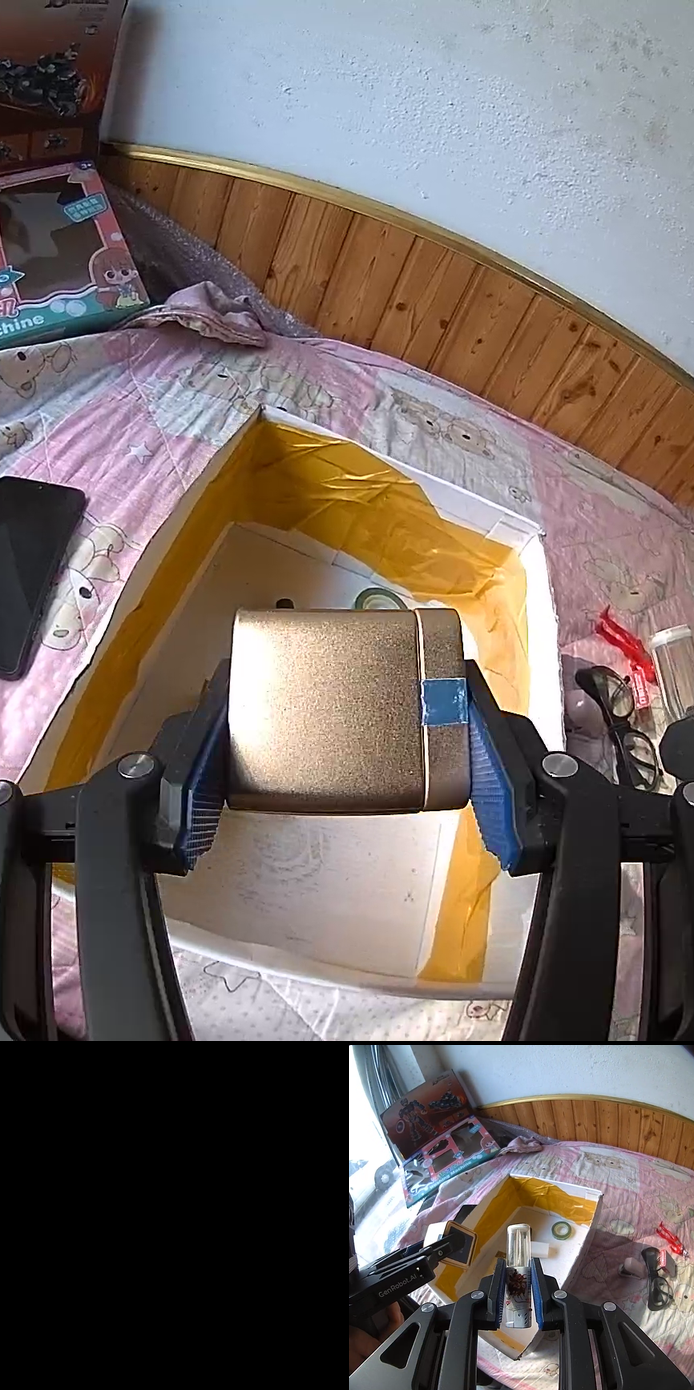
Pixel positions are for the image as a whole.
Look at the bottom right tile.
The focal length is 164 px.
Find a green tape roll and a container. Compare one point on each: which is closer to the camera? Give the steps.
Green tape roll: pixel (561, 1230), depth: about 38.1 cm
Container: pixel (594, 1215), depth: about 24.4 cm
Depths: 24.4 < 38.1
Closer: container
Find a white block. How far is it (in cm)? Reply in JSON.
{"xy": [541, 1250], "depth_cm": 34.6}
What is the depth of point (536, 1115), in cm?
62.1
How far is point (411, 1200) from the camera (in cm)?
59.7
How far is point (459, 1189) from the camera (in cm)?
60.7
